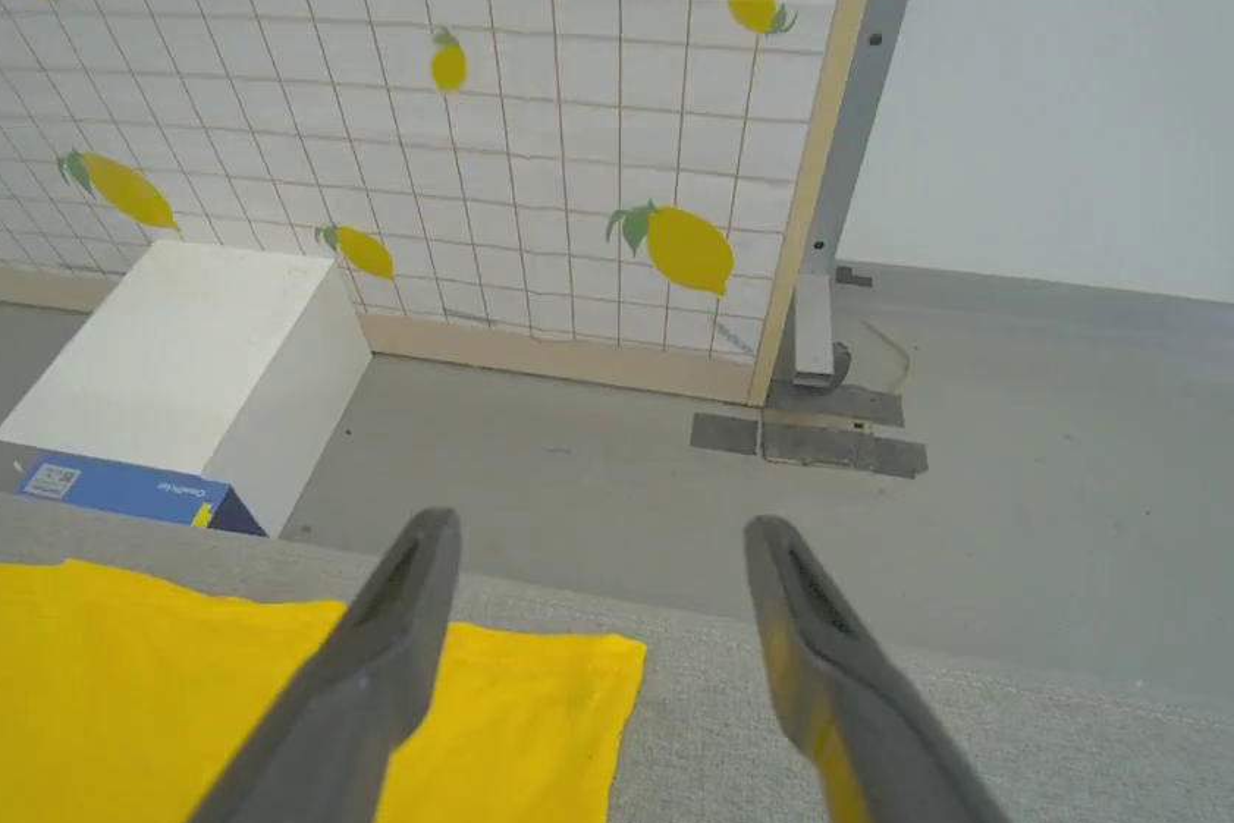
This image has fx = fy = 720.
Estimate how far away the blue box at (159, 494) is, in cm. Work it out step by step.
Real span: about 19.0 cm
Edge pixels: (27, 471), (249, 511)
Apparent span = sqrt((249 - 27)^2 + (511 - 471)^2) = 226 px
Depth = focal length * real span / apparent span = 720 * 19.0 / 226 = 60.5 cm
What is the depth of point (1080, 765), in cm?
25.7
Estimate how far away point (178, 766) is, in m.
0.256
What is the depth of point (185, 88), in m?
0.635
